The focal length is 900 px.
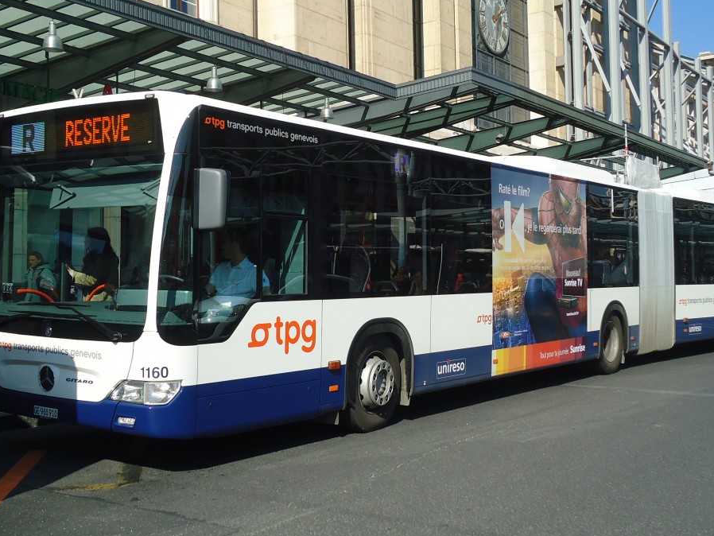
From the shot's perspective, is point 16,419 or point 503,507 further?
point 16,419

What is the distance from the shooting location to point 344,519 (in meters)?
5.67

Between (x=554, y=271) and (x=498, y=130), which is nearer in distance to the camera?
(x=554, y=271)

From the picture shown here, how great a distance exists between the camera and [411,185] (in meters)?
9.19

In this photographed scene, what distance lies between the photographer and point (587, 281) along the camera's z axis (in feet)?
41.7

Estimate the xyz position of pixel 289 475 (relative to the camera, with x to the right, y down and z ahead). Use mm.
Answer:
(-519, 1583, 6987)

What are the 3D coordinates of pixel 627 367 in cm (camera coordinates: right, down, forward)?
(440, 162, 1469)

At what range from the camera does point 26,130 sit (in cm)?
766

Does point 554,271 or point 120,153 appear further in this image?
point 554,271

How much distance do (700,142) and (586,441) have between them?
42.3 metres

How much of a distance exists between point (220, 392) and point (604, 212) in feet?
26.7

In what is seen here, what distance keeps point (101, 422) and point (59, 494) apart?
618 millimetres

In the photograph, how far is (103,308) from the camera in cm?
692

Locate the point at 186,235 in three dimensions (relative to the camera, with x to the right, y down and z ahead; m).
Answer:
(-1.26, -0.24, 6.71)

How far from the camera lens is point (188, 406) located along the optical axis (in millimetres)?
6709

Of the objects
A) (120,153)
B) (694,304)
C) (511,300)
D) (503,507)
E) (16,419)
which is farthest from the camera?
(694,304)

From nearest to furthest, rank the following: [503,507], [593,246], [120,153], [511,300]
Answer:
[503,507]
[120,153]
[511,300]
[593,246]

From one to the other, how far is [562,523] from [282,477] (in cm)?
226

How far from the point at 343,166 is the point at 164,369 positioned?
2.69 metres

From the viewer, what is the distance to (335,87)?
15998 millimetres

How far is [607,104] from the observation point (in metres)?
39.9

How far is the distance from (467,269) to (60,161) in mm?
4624

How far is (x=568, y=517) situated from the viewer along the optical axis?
5.69m
